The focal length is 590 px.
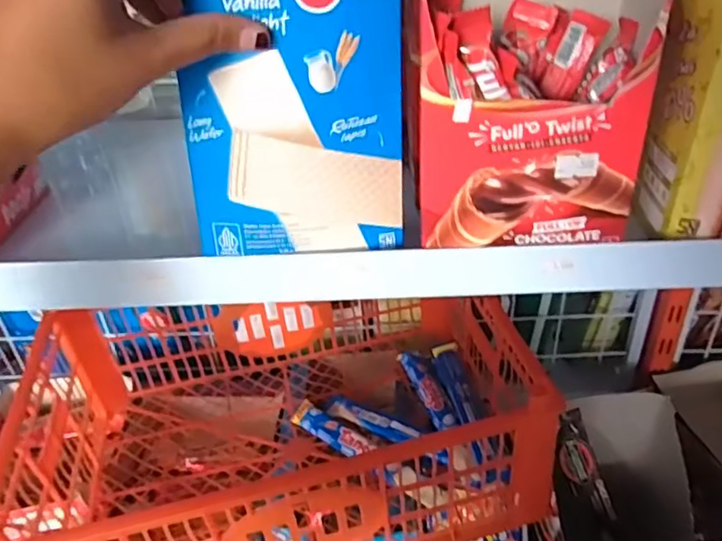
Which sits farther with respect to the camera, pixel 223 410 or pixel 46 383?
pixel 223 410

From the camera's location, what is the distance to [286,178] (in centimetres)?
30.4

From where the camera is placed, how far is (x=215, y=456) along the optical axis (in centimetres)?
60.1

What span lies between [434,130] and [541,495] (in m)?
0.34

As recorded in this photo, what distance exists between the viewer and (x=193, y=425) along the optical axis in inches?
24.35

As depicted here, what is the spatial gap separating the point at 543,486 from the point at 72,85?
0.44 meters

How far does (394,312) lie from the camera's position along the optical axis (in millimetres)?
693

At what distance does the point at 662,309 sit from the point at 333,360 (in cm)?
39.5

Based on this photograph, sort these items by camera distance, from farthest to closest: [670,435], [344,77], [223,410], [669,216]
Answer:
1. [223,410]
2. [670,435]
3. [669,216]
4. [344,77]

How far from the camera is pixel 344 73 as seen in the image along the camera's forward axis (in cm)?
28.1

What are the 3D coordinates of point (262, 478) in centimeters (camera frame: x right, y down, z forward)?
(-9.1, 19.6, 56.1)

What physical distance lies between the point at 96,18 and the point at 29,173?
24.9 cm

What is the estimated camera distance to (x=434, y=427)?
570 millimetres

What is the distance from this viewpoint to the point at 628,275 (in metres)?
0.33

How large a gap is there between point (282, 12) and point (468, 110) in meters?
0.09

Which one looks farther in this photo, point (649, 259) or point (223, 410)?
point (223, 410)

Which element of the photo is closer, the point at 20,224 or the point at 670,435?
the point at 20,224

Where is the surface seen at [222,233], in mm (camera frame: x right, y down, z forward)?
(-72, -20, 322)

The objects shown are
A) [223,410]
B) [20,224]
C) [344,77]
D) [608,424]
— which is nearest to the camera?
[344,77]

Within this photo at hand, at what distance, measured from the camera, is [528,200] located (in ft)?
0.99

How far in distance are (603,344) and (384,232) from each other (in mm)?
531

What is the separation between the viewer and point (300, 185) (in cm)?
30.7

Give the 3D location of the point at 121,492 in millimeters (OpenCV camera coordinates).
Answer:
(-221, 207, 567)
